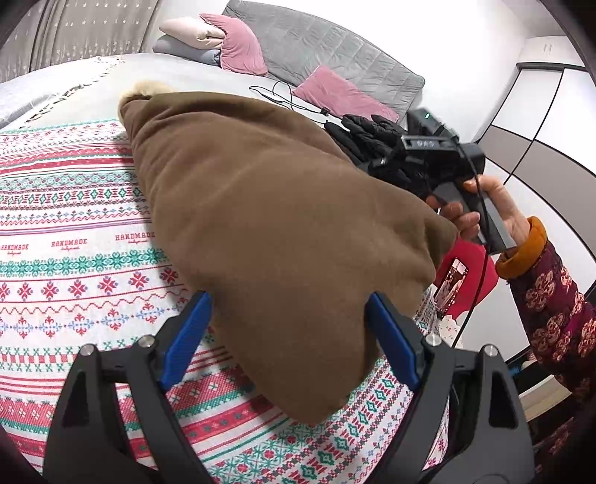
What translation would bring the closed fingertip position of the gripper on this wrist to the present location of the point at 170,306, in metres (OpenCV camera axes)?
(-0.080, 0.012, 0.005)

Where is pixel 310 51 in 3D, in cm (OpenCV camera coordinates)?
(15.8, -135.7, 126.5)

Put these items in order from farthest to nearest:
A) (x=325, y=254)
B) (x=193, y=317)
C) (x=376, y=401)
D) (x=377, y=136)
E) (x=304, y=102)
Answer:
(x=304, y=102)
(x=377, y=136)
(x=376, y=401)
(x=325, y=254)
(x=193, y=317)

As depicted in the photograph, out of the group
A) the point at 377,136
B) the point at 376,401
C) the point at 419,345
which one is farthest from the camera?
the point at 377,136

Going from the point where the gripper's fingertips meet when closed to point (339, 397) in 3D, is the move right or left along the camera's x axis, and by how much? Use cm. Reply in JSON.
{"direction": "right", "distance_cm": 2.7}

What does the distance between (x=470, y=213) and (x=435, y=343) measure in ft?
0.72

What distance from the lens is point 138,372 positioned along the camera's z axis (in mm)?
50

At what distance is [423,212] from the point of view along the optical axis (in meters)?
0.13

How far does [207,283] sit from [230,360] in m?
0.06

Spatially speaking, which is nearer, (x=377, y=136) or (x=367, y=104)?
(x=377, y=136)

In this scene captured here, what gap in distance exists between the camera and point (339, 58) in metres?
1.25

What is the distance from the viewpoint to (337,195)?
0.413ft

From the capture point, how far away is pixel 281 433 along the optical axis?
4.14 inches

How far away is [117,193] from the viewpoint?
180 mm

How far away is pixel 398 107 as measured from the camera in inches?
52.28

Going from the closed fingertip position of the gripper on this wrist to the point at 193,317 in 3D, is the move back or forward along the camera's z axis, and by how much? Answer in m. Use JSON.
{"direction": "back", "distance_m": 0.044}

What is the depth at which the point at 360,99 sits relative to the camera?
1.26 meters

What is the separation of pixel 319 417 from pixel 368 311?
0.06 meters

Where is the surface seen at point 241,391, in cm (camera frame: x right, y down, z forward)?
(-2.9, 9.7, 11.7)

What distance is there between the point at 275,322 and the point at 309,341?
0.061 ft

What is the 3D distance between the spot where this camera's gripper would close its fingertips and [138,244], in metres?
0.13

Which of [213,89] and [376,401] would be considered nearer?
[376,401]

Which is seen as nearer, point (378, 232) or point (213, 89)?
point (378, 232)

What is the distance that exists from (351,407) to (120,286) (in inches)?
7.55

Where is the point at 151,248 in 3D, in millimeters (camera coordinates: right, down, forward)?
(-110, 9, 161)

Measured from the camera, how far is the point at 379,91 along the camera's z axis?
130.6 cm

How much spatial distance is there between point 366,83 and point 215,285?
174.0cm
